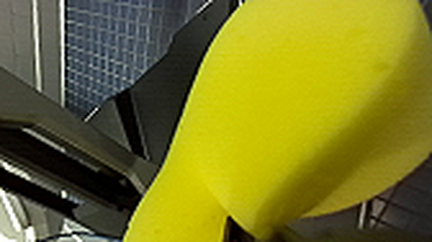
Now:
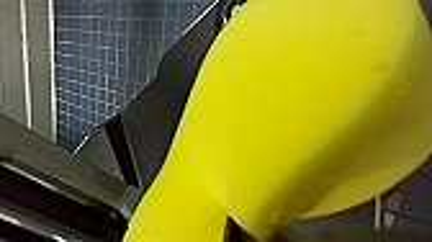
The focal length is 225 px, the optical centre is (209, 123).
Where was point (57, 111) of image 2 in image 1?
[66, 80]
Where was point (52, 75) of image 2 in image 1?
[62, 43]
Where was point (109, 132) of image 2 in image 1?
[119, 106]
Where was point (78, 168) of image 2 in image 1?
[92, 139]
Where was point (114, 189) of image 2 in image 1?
[124, 158]
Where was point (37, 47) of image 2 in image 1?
[47, 13]
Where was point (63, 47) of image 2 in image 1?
[73, 15]
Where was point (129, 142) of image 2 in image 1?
[137, 117]
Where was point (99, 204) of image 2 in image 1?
[109, 171]
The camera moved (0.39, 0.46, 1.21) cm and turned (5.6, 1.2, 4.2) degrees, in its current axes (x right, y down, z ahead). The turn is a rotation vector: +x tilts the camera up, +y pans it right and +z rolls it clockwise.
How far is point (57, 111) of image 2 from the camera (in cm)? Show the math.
In image 1: (66, 80)
Lens distortion: small
With the camera's turn undone = (66, 80) rotated by (-5.6, -1.2, -4.2) degrees = (59, 113)
Shift in x = 59 - 57 = 2 px, too small to triangulate
Estimated depth: about 107.2 cm
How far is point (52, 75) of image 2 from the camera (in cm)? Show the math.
In image 1: (62, 43)
Lens distortion: small
With the camera's turn undone = (62, 43) rotated by (-5.6, -1.2, -4.2) degrees = (55, 77)
Shift in x = 55 - 52 = 3 px, too small to triangulate
Estimated depth: about 104.6 cm
